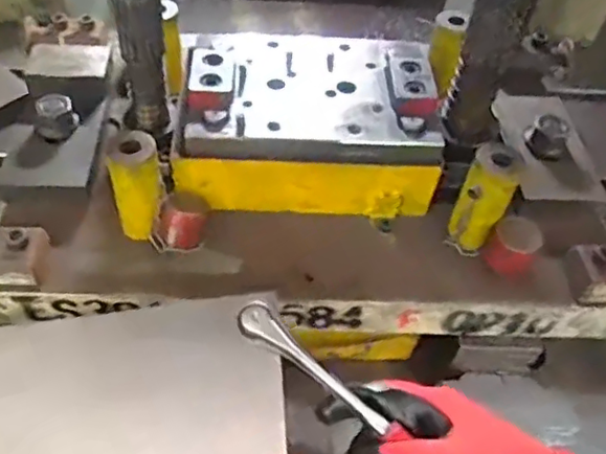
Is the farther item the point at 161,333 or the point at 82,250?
the point at 161,333

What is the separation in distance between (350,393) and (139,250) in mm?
245

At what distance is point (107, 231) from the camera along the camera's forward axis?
573mm

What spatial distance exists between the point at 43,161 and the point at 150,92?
0.401ft

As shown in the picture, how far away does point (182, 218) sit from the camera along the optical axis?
0.54 m

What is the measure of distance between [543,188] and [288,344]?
0.32 m

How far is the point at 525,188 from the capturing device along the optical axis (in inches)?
24.34

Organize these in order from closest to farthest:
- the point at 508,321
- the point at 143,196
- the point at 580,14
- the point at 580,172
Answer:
1. the point at 143,196
2. the point at 508,321
3. the point at 580,172
4. the point at 580,14

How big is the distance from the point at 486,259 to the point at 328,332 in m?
0.16

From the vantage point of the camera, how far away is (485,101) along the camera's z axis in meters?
0.60

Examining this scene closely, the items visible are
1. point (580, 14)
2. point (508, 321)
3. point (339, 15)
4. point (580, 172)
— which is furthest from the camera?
point (339, 15)

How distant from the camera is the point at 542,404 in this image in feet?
2.00

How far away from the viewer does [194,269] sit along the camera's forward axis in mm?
560

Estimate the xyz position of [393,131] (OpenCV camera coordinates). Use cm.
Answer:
(7.8, -8.3, 56.4)

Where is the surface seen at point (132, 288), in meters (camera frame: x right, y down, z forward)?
(-0.148, 0.053, 0.546)

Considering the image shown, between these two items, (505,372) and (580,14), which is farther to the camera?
(580,14)

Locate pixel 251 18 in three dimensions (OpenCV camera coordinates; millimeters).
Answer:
(-118, -474, 1457)

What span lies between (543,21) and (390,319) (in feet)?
2.30

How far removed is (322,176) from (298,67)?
0.12 metres

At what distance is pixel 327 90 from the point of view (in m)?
0.60

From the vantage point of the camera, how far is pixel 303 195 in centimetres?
58.9

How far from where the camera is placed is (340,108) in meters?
0.58
